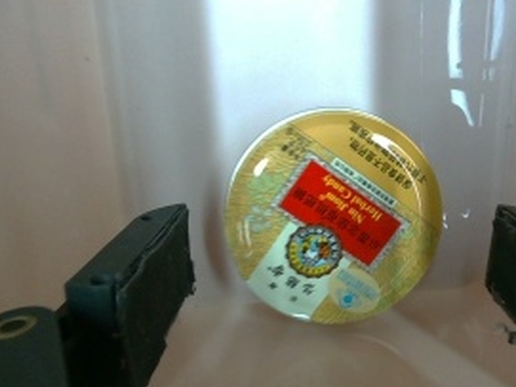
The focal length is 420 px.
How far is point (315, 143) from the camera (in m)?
0.123
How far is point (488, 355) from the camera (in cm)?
12.8
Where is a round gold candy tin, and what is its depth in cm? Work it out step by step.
Position in the image: (334, 212)
Edge pixels: (225, 216), (440, 216)
Apparent size = 440 − 225 = 215 px
Physical size ≈ 6.8 cm
Distance from the camera = focal length × physical size ÷ apparent size = 420 × 6.8 ÷ 215 = 13.3 cm
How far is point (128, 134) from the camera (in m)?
0.144
